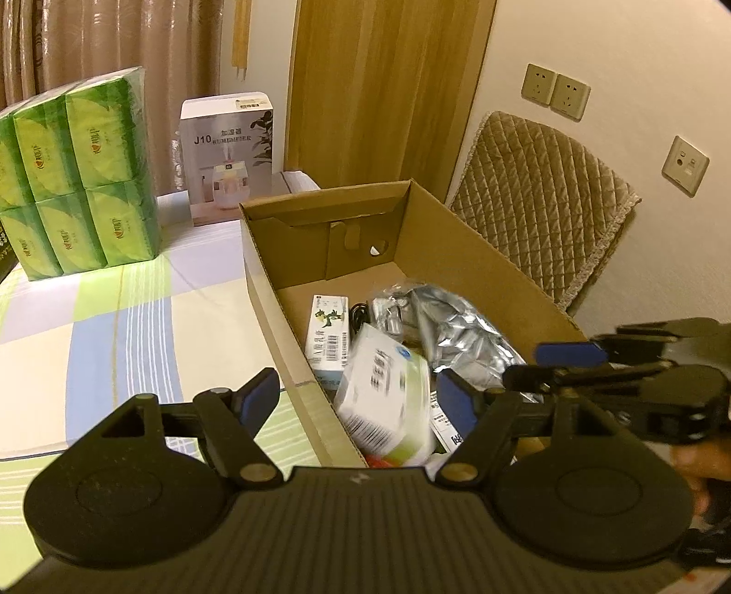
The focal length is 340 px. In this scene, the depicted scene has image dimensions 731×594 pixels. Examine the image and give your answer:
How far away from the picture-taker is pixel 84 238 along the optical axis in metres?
0.35

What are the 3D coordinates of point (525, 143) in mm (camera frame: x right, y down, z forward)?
(356, -337, 648)

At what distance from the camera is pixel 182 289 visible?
15.49 inches

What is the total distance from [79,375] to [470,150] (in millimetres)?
888

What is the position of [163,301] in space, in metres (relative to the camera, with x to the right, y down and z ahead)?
(-0.250, 0.006, 0.374)

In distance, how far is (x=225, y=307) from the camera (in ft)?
1.27

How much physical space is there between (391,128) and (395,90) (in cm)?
9.4

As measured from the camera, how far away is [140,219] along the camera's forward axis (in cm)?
37.5

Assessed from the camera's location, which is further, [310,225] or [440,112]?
[440,112]

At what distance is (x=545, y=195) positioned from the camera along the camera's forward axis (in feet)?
2.10

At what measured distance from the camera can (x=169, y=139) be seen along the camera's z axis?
1.10 metres

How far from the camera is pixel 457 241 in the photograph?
1.189 feet

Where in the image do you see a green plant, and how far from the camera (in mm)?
(328, 316), 346 mm

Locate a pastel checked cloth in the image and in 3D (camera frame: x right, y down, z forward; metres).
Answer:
[113,321], at (-0.306, 0.030, 0.336)

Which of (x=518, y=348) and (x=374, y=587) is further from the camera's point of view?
(x=518, y=348)

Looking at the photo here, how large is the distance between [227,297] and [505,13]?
88.5cm

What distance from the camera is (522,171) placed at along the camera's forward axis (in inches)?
26.55

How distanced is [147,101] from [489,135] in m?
1.19

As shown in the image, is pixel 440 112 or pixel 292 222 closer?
pixel 292 222
